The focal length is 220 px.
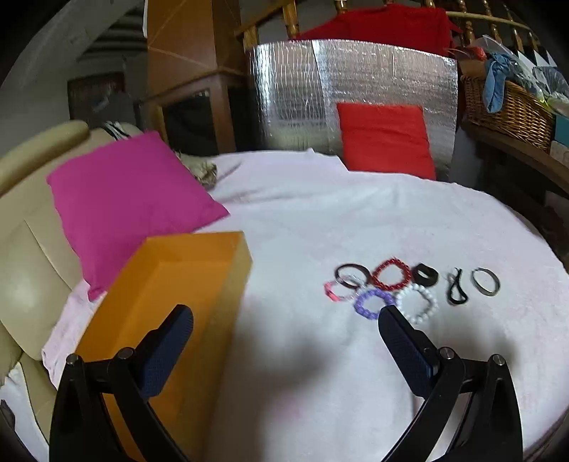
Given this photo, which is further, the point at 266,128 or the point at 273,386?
the point at 266,128

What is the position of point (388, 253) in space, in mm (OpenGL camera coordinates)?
(177, -17, -342)

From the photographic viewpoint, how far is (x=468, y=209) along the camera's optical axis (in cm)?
44.7

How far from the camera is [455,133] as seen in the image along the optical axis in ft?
2.382

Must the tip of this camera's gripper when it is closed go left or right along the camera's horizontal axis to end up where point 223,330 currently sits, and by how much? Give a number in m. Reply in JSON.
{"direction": "left", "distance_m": 0.069}

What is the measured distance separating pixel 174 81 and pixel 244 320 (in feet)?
3.329

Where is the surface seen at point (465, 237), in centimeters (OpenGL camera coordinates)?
(38.5, 1.4, -34.6)

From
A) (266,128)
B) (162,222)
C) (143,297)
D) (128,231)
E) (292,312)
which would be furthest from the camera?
(266,128)

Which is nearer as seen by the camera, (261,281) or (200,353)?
(200,353)

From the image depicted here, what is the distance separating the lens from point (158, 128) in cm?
82.0

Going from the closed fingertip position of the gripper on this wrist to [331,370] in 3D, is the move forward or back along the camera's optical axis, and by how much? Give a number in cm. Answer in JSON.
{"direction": "forward", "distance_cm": 7.3}

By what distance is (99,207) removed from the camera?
33.1cm

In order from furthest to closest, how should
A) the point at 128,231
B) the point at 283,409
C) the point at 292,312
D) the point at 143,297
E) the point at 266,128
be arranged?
the point at 266,128 → the point at 128,231 → the point at 143,297 → the point at 292,312 → the point at 283,409

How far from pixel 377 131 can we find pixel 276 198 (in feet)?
1.839

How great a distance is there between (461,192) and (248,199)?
0.700m

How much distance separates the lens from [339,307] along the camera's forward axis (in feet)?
0.897

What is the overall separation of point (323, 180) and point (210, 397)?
22.59 inches

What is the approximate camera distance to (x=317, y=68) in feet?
2.440

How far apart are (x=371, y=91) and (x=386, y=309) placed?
40.87 inches

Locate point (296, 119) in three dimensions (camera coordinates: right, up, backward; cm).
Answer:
(5.7, 59.9, -92.6)

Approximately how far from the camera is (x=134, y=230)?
0.369m

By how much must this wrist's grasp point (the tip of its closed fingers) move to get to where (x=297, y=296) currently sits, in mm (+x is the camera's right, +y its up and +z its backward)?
(19, -37, -164)

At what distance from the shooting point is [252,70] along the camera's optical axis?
31.32 inches

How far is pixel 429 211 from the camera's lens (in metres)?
0.442

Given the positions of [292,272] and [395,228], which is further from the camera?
[395,228]

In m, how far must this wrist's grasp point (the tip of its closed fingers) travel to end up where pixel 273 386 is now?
0.132

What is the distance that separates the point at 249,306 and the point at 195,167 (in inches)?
18.88
